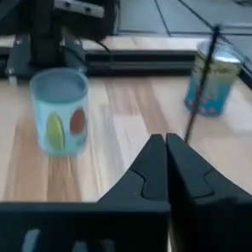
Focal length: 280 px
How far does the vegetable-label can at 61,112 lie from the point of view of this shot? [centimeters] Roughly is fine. 30
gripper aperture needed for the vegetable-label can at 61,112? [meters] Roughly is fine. 0.06
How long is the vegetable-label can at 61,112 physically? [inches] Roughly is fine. 4
